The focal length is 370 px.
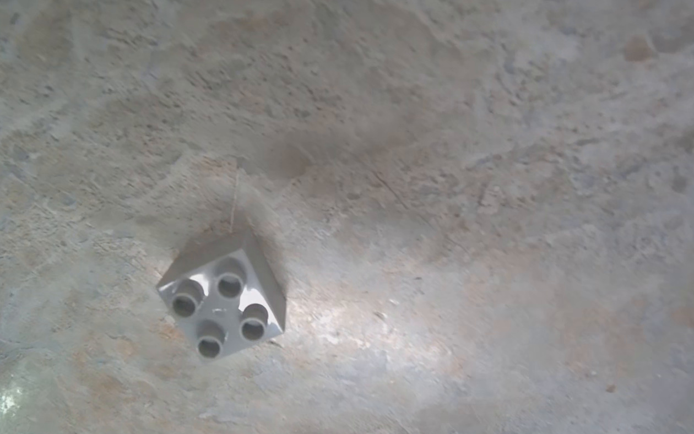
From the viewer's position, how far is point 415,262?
0.13 meters

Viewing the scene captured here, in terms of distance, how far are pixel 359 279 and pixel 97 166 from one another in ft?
0.31

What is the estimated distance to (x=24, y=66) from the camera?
100 mm

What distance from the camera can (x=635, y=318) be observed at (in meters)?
0.15

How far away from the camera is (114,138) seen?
0.357ft

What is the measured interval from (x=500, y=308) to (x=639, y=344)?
0.06 m

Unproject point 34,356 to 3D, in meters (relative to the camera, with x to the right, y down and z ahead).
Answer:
(-0.123, 0.051, 0.127)

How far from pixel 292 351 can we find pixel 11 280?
0.10 metres

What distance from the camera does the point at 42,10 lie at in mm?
97

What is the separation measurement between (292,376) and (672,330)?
0.15 metres

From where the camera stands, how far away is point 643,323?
0.501 ft

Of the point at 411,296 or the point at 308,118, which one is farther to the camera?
the point at 411,296

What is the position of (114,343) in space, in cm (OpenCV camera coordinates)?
(-9.0, 4.6, 13.0)

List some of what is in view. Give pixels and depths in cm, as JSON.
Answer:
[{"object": "loose grey brick", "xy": [226, 303], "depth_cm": 11.0}]

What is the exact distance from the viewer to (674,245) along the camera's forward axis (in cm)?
14.3

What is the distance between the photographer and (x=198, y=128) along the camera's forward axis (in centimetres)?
11.1

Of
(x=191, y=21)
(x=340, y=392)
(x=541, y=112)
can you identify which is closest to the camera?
(x=191, y=21)

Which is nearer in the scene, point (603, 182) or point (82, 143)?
point (82, 143)
